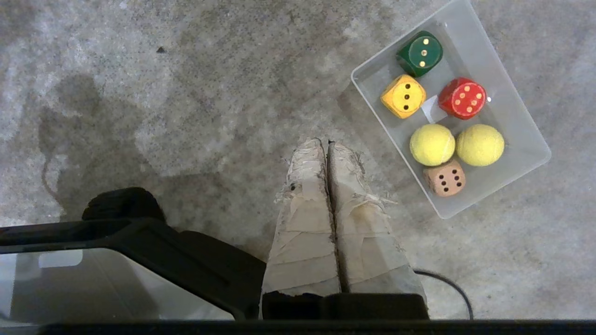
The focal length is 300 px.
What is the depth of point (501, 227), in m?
0.522
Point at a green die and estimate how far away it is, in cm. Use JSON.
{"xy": [421, 52], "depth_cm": 41.5}
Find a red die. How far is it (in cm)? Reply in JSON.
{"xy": [462, 97], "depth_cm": 43.2}
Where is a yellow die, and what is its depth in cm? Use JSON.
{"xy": [404, 94], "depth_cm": 42.9}
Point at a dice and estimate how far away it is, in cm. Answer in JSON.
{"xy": [445, 177], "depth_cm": 45.9}
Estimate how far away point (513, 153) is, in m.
0.468
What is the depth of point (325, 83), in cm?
48.1
